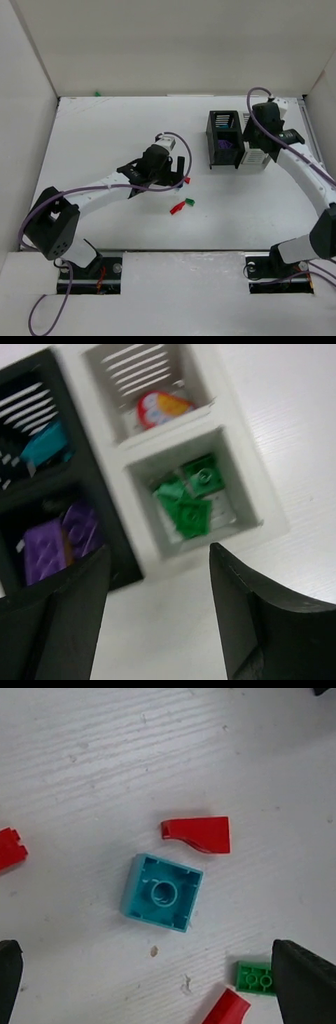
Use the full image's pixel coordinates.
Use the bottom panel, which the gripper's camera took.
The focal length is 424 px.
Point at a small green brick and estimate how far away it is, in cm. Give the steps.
Pixel: (254, 978)
Edges: (253, 993), (255, 961)
Size in the image = √((255 - 253)² + (993 - 961)²) = 32 px
True size ≈ 1.9 cm
Distance = focal length · true size / size in the image = 424 · 1.9 / 32 = 25.2 cm
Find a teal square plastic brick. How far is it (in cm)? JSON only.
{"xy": [162, 891], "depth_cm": 20.9}
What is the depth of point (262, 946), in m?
0.246
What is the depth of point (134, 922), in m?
0.225
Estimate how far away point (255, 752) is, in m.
0.233
